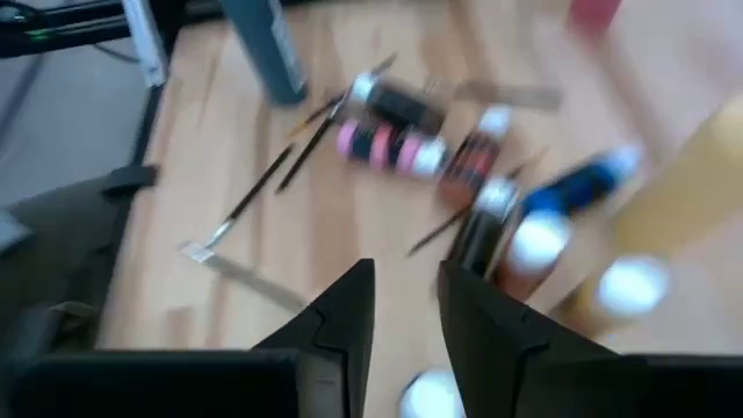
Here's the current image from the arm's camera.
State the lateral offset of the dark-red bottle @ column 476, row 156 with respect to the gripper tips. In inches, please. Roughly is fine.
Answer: 3in to the right, roughly.
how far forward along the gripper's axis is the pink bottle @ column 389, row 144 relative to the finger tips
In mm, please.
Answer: The pink bottle @ column 389, row 144: 247mm.
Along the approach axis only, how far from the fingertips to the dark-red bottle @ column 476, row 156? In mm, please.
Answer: The dark-red bottle @ column 476, row 156: 230mm.
